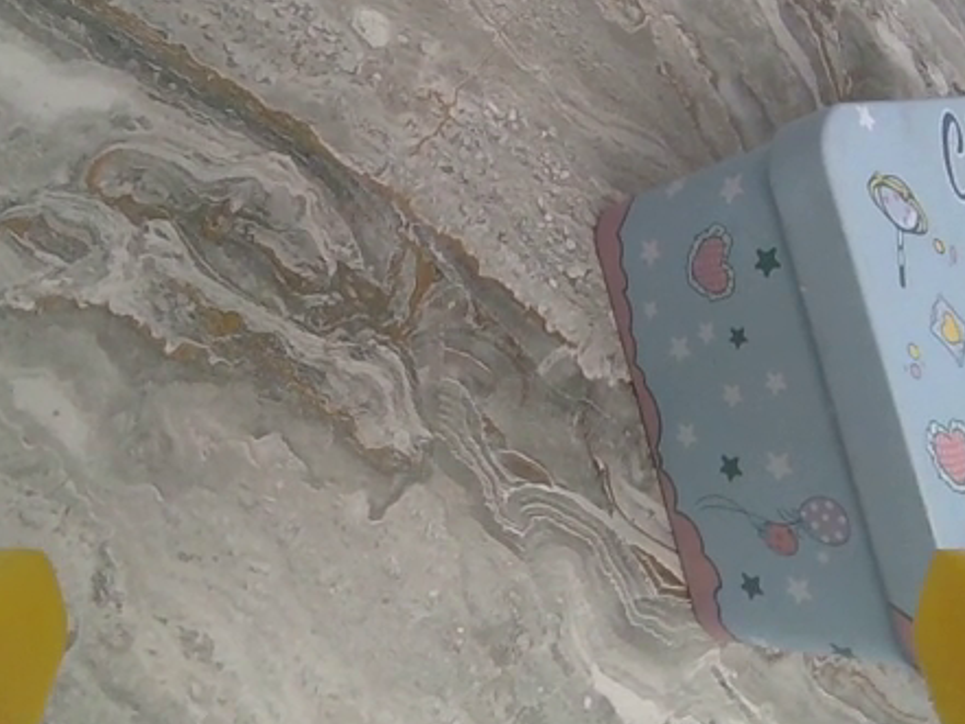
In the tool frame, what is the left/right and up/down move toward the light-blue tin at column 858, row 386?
7.8 centimetres right, 2.6 centimetres down.
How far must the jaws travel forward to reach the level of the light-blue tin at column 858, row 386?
8.4 centimetres.
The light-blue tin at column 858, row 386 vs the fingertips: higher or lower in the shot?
Higher.
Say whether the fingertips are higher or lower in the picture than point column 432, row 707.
Higher.
